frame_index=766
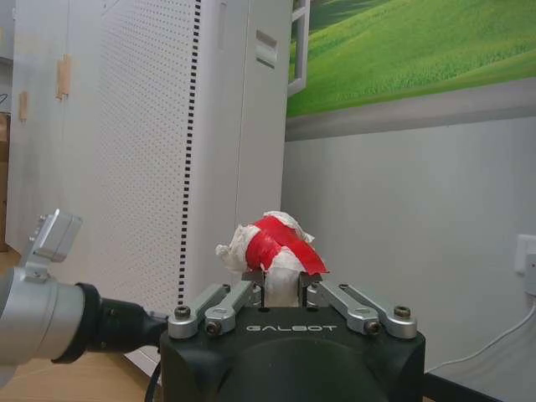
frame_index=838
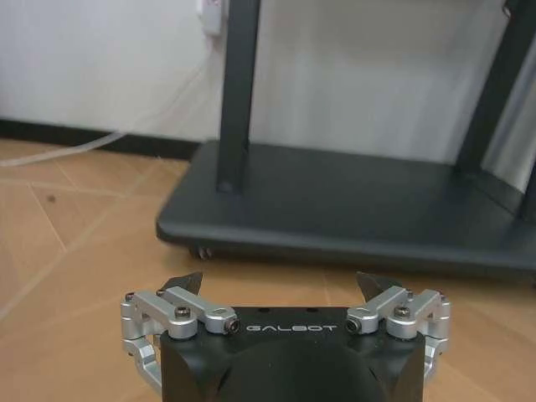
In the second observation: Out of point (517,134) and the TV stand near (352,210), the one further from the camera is point (517,134).
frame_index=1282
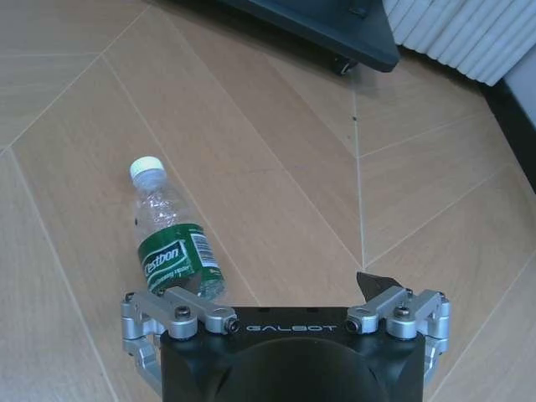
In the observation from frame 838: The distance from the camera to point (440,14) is 71.4 cm.
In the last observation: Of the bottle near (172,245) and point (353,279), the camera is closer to the bottle near (172,245).
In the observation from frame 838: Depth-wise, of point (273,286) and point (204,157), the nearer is point (273,286).
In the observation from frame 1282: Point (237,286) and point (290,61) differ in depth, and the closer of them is point (237,286).
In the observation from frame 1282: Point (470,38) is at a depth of 81.0 cm.
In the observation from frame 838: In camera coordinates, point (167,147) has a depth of 87.6 cm.
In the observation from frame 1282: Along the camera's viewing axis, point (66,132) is 35.7 cm out.
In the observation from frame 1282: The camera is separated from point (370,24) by 65.1 cm.
